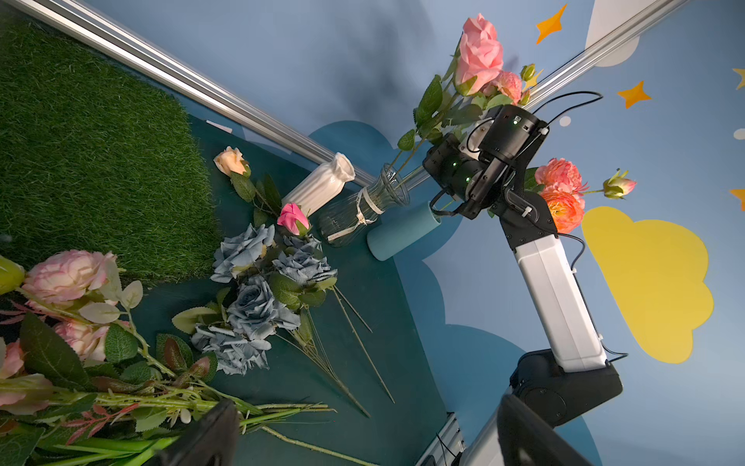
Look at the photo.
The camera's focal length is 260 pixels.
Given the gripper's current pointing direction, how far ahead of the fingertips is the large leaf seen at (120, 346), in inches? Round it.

It's 5 in.

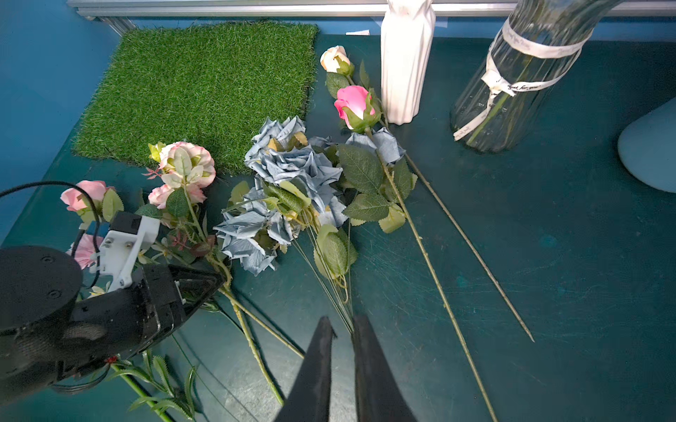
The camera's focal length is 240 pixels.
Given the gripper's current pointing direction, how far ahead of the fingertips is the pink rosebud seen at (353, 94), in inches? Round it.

It's 11 in.

